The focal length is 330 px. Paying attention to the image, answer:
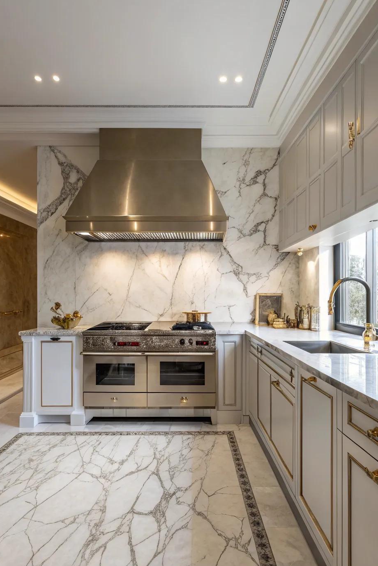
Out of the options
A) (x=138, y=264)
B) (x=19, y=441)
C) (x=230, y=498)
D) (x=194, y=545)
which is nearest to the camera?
(x=194, y=545)

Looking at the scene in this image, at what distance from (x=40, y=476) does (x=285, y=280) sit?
274 cm

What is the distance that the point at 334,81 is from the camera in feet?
6.73

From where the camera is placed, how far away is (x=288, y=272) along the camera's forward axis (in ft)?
11.4

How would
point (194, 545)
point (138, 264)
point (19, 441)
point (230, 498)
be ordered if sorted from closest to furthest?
point (194, 545), point (230, 498), point (19, 441), point (138, 264)

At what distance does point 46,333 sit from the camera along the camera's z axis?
114 inches

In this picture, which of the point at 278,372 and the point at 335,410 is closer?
the point at 335,410

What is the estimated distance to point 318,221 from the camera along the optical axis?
2305 mm

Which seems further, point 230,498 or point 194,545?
point 230,498

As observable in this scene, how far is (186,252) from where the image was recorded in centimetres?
345

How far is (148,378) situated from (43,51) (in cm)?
265

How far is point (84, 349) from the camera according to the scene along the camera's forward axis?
2.90m

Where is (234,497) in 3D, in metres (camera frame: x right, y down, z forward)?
(0.27, 1.26, 1.89)

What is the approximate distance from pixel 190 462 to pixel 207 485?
0.30 m

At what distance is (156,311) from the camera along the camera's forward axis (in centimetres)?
344

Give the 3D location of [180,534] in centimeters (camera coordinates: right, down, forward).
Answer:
(-4, 126, 161)

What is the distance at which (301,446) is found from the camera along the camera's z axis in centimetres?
163

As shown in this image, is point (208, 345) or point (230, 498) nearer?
point (230, 498)

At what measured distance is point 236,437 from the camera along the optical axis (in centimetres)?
269

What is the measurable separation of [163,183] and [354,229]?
165cm

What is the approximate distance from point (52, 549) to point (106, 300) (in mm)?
2216

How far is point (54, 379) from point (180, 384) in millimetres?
1146

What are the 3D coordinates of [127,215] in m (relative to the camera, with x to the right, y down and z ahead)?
(-0.54, -0.59, 2.87)
